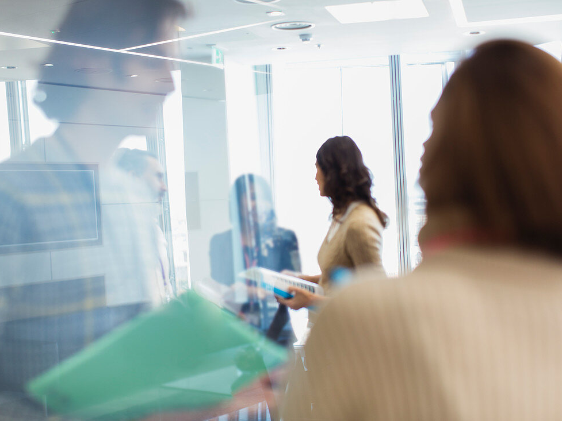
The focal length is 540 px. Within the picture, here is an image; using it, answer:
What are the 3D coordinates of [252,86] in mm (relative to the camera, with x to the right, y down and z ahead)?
(-233, -1026, 4468)

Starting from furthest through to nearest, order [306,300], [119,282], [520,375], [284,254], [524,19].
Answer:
[284,254]
[524,19]
[119,282]
[306,300]
[520,375]

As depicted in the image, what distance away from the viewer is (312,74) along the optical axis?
219 inches

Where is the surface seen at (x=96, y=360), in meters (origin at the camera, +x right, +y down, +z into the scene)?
(-0.93, 0.75, 2.73)

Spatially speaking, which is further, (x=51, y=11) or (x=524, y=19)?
(x=524, y=19)

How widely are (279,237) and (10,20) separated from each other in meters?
2.95

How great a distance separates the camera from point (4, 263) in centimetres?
244

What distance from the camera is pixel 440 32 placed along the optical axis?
164 inches

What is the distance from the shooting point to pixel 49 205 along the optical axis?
8.33 feet

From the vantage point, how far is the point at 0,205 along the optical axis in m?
2.41

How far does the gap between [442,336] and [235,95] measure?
12.4 feet

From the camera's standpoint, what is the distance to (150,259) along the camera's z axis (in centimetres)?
298

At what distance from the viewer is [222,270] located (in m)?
3.70

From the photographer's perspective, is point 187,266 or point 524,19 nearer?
point 187,266

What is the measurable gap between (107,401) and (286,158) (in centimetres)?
314

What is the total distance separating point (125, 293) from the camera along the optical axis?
9.33 feet

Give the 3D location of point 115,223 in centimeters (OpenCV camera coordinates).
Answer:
(-85, 6, 278)

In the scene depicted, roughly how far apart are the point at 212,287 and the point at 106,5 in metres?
1.78

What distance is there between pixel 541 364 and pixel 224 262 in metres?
3.24

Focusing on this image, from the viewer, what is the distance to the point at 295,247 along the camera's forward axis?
5526 mm

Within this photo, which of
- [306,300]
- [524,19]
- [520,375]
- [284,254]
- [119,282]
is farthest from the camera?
[284,254]

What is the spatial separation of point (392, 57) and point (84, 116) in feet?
12.4

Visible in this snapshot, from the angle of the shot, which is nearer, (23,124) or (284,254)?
(23,124)
